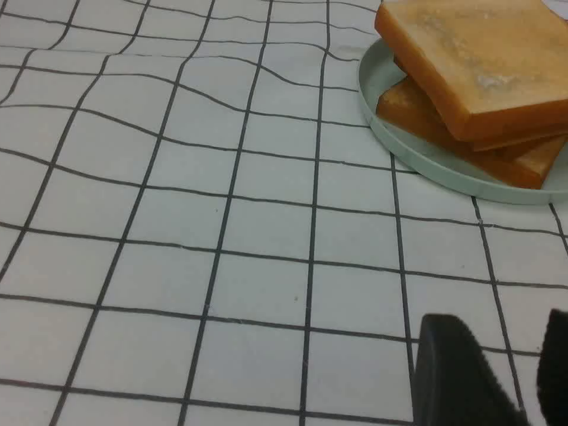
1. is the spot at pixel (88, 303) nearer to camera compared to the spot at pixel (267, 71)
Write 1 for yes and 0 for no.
1
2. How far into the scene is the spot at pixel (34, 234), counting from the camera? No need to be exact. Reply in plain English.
It's 0.27 m away.
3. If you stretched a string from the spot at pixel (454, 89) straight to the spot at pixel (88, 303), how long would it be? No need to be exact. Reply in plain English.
It's about 0.21 m.
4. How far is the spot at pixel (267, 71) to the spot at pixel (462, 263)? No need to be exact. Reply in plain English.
Somewhere around 0.19 m.
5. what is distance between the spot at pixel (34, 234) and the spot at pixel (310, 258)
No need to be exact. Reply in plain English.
The distance is about 0.14 m.
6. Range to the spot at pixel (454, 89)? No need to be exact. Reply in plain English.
Estimated at 0.28 m.
